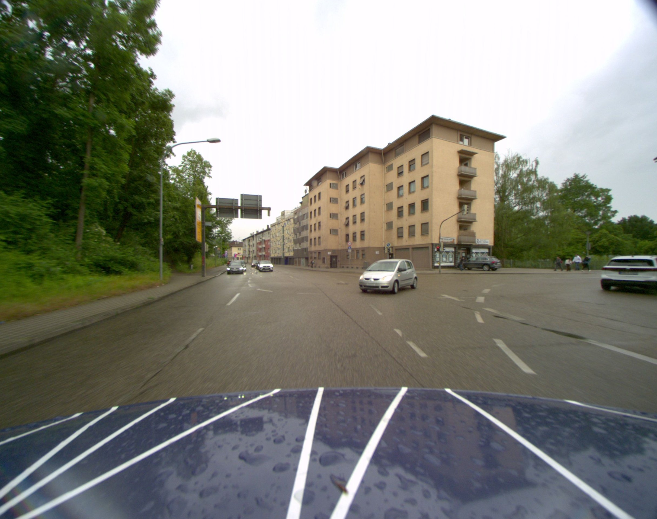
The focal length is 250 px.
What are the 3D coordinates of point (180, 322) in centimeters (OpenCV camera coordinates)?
(-416, 176, 678)

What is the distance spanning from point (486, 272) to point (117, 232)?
38.8m

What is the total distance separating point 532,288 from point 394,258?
22.1 metres

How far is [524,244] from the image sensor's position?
40.4 meters

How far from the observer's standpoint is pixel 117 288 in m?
10.3

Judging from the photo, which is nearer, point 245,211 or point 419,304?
point 419,304

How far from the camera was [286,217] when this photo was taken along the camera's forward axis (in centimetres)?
7561

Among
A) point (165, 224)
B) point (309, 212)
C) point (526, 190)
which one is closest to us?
point (165, 224)

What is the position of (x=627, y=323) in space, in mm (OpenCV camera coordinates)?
(8066, 1737, 6872)

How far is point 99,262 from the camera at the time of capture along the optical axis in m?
13.5

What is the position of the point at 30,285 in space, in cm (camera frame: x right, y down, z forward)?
(-1134, 97, 903)

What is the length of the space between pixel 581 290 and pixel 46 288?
944 inches

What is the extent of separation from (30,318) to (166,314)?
3.04 m

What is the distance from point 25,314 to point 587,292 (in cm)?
2169

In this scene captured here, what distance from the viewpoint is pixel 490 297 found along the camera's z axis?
1100 cm

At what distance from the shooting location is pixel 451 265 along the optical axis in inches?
1224

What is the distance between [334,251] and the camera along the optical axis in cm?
4503

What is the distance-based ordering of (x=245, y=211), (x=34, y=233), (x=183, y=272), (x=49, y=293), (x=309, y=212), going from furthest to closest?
(x=309, y=212), (x=183, y=272), (x=245, y=211), (x=34, y=233), (x=49, y=293)

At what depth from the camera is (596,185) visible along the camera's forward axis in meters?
81.3

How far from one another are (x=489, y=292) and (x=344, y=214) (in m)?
33.5

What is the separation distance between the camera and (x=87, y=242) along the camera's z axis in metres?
14.6

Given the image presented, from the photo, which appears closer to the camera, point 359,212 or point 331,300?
point 331,300

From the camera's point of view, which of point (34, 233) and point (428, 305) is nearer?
point (428, 305)
